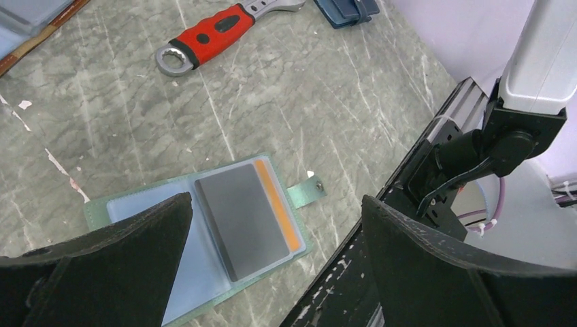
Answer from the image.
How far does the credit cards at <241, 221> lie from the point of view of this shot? 9.5 inches.
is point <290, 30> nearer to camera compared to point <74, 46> No.
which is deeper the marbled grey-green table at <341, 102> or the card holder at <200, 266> The marbled grey-green table.
